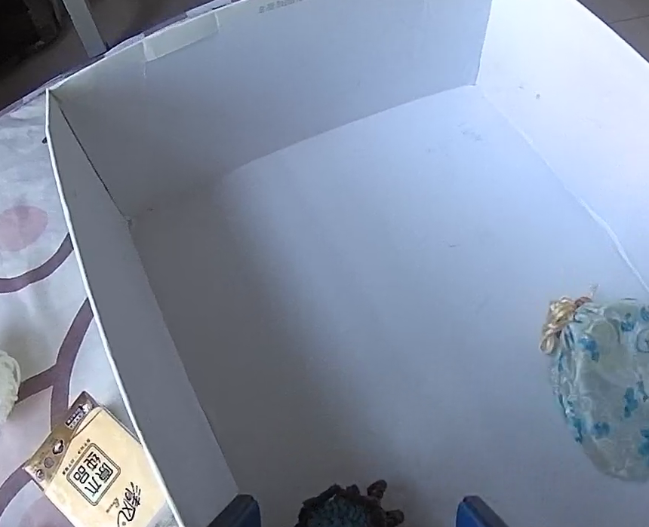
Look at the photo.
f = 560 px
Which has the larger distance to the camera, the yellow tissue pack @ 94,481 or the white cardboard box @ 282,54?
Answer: the white cardboard box
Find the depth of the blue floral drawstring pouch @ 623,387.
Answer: That's 9.3 inches.
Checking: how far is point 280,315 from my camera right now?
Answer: 11.4 inches or so.
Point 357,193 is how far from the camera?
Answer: The depth is 12.8 inches.
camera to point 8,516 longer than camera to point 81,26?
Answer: no
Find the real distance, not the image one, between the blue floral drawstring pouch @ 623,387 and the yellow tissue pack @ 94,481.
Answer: Roughly 9.8 inches in a straight line.
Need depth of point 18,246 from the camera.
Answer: Looks like 13.2 inches.
